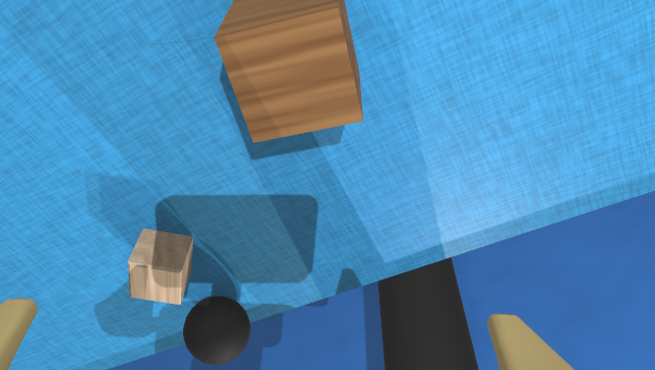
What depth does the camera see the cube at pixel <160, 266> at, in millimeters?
281 mm

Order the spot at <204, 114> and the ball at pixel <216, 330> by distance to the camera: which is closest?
the spot at <204, 114>

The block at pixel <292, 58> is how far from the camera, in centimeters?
18.8 cm

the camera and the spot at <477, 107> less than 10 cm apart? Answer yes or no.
no

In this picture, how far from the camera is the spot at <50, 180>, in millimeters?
283 mm

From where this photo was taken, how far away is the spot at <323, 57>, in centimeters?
18.8 cm

